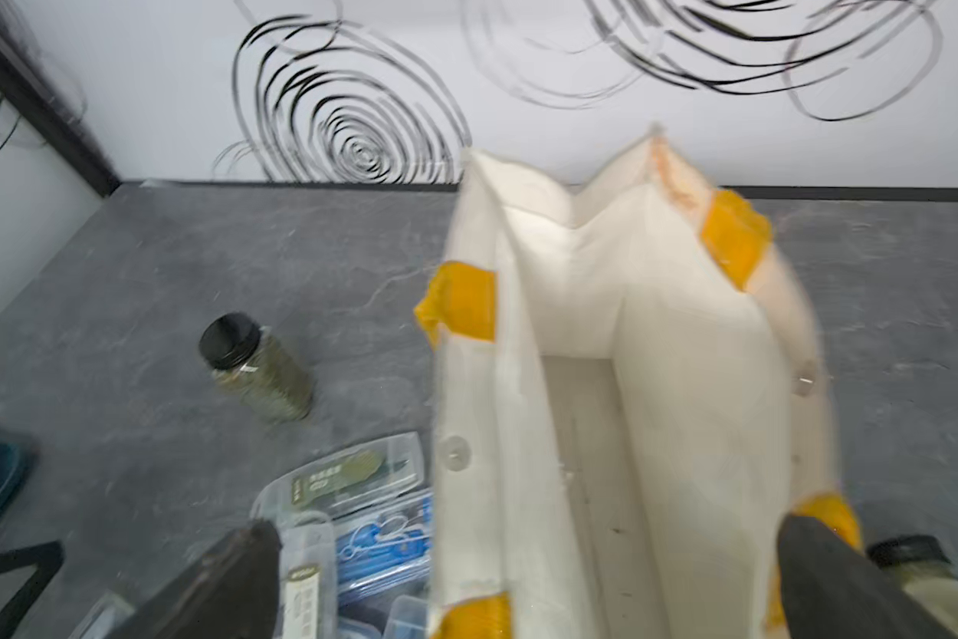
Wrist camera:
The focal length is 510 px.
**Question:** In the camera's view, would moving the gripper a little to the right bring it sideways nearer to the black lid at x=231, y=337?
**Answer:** no

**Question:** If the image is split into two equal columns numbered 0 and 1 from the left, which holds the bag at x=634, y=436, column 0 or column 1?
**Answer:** column 1

